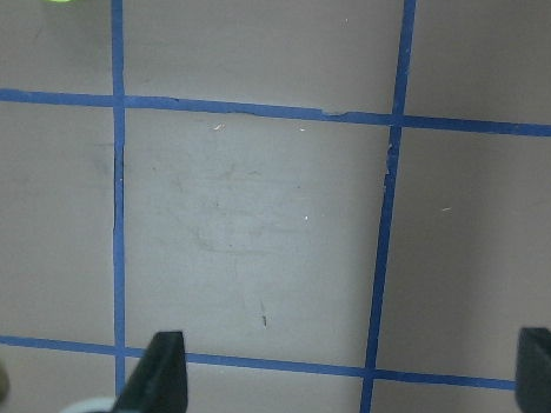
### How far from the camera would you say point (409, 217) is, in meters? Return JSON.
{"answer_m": 0.475}

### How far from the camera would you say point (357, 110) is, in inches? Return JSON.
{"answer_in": 18.1}

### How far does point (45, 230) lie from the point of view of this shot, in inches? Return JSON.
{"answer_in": 20.3}

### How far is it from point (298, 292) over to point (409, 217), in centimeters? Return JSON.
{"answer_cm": 12.1}

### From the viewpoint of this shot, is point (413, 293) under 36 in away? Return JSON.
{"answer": true}

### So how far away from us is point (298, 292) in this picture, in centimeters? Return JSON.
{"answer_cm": 50.3}

